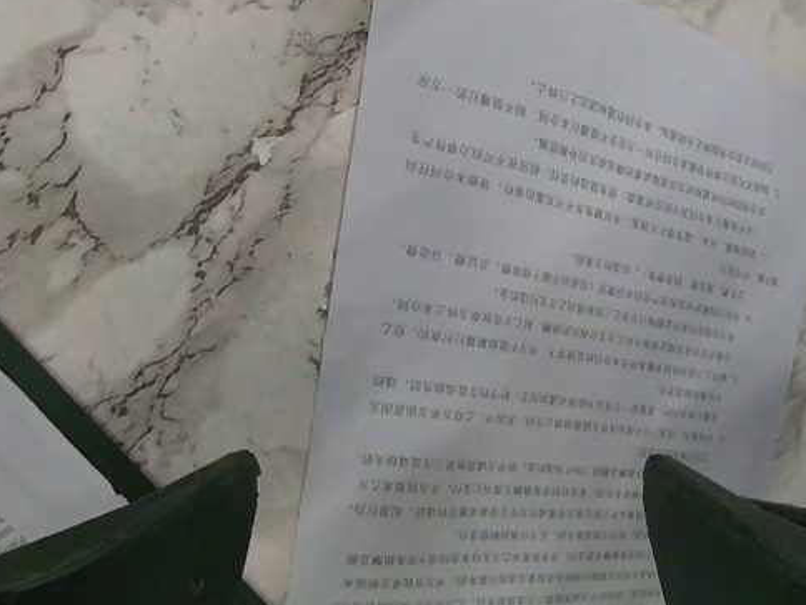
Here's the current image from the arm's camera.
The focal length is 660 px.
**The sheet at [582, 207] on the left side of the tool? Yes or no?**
no

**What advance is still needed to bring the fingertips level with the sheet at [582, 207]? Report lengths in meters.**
0.120

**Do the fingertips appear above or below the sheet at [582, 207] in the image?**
below

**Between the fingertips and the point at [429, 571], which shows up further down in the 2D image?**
the point at [429, 571]

